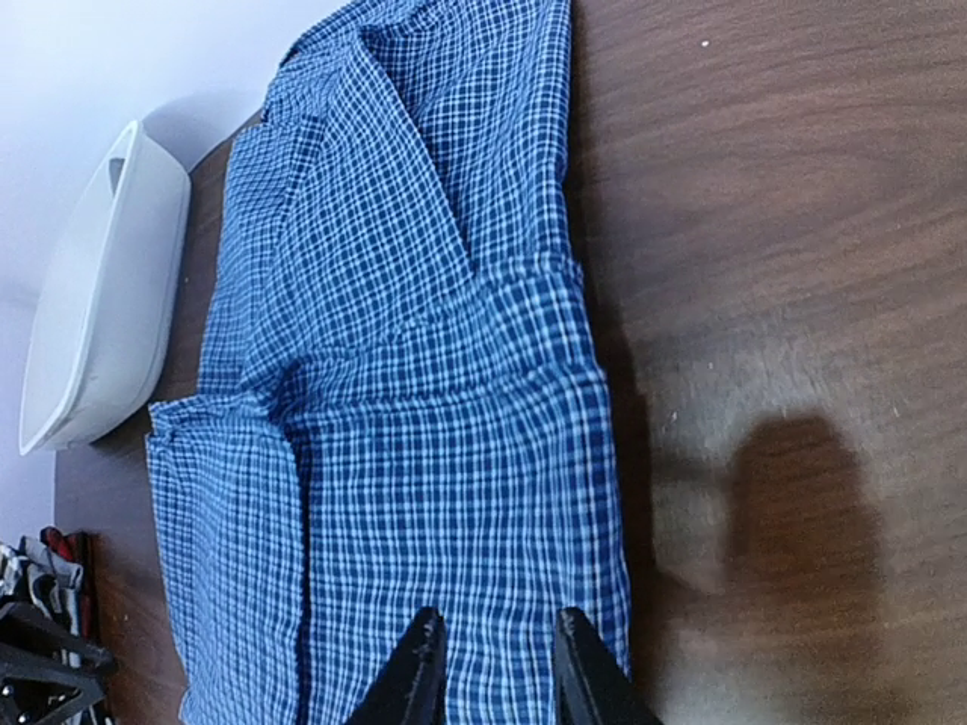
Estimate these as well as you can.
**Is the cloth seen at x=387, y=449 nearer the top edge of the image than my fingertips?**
yes

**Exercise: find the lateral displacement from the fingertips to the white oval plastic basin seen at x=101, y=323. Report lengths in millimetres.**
267mm to the left

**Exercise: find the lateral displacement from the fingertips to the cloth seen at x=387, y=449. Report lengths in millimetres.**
38mm to the left

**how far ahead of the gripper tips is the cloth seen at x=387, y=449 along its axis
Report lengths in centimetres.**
8.3cm

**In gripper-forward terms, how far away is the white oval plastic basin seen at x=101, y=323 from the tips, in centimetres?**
20.2cm

